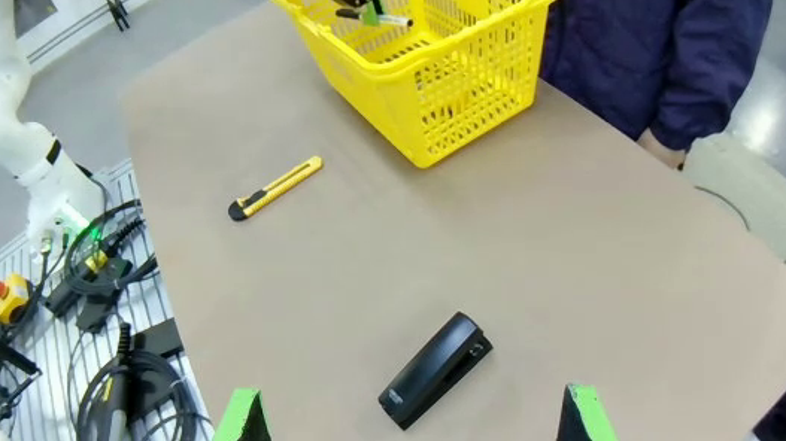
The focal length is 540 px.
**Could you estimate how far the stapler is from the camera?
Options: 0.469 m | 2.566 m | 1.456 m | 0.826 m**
0.469 m

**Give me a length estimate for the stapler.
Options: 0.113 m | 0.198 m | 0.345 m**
0.113 m

